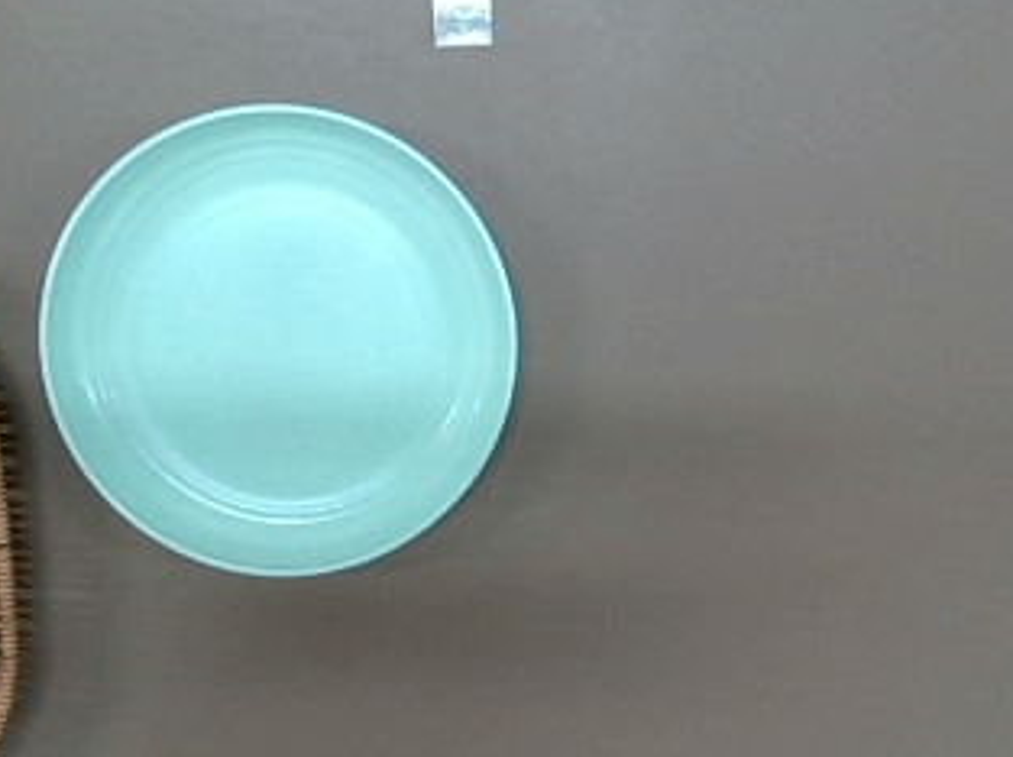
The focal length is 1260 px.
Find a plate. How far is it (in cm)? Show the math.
Position in the image: (273, 299)
Edges: (40, 339), (516, 339)
Span in pixels = 516 - 40 = 476 px
Actual span ≈ 19.7 cm
Depth = focal length * actual span / span in pixels = 1260 * 19.7 / 476 = 52.1 cm
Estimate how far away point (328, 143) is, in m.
0.515
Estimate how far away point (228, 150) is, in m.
0.517
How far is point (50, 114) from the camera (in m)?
0.525
